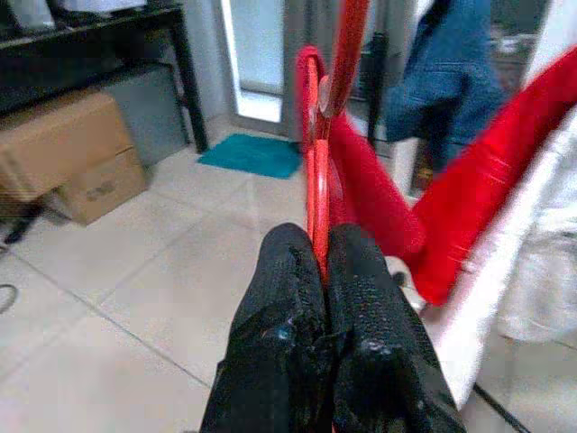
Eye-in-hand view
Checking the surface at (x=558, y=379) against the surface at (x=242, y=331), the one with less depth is the surface at (x=242, y=331).
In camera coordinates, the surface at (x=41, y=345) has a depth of 39.1 inches.
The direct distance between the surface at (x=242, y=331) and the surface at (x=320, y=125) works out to 2.1 inches.
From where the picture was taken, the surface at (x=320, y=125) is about 3.6 inches away.
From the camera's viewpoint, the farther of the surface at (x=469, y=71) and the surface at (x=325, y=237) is the surface at (x=469, y=71).
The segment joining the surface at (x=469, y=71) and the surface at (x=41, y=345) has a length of 46.6 inches.
